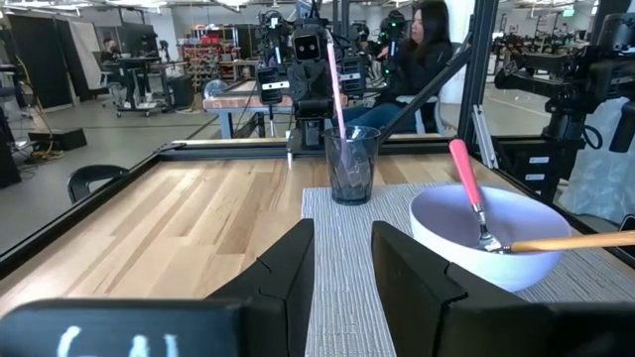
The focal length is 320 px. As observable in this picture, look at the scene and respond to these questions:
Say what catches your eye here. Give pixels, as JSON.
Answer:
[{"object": "clear faceted cup", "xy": [351, 170]}, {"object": "seated person", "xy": [422, 50]}]

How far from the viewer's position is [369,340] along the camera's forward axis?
0.283 m

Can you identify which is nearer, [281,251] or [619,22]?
[281,251]

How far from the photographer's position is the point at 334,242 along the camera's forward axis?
1.407ft

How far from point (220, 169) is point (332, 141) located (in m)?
0.316

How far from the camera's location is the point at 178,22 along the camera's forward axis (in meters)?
4.502

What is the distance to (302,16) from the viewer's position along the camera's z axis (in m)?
0.589

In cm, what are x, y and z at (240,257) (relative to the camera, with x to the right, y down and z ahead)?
(-10.0, 9.6, 40.4)

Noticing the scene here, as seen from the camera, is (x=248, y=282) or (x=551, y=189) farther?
(x=551, y=189)

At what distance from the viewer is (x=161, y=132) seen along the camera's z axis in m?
4.220

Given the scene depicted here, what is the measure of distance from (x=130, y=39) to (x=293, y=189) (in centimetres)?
506.3

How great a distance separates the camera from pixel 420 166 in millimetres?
686

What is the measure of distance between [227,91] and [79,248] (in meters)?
1.643

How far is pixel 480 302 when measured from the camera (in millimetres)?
57

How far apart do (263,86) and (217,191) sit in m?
0.206

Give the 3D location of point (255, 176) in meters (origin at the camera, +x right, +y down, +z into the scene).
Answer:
(-0.131, -0.011, 0.657)

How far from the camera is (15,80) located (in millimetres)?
3842

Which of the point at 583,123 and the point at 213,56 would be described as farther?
the point at 213,56
